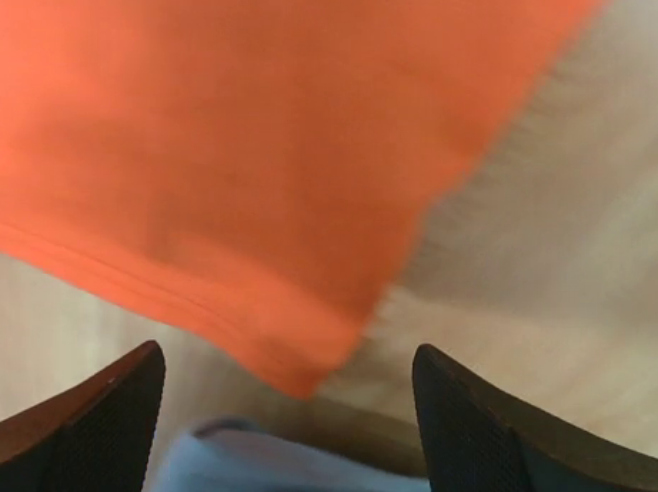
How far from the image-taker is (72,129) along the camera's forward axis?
6.08 inches

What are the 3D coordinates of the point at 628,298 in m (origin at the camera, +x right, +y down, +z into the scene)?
(0.078, 0.014, 0.149)

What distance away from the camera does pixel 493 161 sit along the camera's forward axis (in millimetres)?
134

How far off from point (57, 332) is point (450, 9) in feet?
0.63

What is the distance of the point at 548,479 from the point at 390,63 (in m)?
0.09

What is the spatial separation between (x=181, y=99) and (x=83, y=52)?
0.089ft

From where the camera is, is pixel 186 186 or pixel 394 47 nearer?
pixel 394 47

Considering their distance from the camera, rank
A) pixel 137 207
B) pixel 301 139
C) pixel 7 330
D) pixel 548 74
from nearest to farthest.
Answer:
1. pixel 548 74
2. pixel 301 139
3. pixel 137 207
4. pixel 7 330

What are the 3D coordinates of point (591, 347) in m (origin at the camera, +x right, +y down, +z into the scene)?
(0.075, 0.029, 0.161)

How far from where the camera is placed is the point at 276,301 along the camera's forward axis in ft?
0.59

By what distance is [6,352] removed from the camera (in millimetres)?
242

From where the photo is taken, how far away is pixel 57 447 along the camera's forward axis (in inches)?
3.06

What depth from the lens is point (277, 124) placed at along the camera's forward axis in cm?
14.0

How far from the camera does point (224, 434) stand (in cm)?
18.3

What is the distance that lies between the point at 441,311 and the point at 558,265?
3.5 cm

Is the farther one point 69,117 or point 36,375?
point 36,375

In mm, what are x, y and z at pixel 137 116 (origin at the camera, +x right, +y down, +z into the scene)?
(-51, -35, 147)

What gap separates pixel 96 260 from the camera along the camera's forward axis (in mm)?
184

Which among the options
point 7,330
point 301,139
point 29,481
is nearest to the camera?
point 29,481

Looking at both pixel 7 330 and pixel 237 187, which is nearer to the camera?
pixel 237 187

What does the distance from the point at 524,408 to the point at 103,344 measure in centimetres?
17.4

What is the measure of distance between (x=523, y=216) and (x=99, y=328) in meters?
0.16

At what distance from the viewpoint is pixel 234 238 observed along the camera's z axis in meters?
0.17
